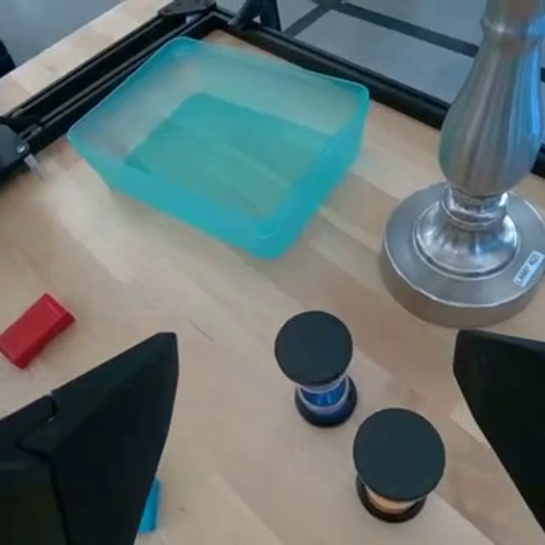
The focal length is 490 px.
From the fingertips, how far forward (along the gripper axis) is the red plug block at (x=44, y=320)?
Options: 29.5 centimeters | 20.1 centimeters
29.5 centimeters

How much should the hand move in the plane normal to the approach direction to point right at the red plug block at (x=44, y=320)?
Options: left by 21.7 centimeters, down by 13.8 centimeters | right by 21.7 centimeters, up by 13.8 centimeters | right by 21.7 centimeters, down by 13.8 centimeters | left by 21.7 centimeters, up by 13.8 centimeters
left by 21.7 centimeters, down by 13.8 centimeters

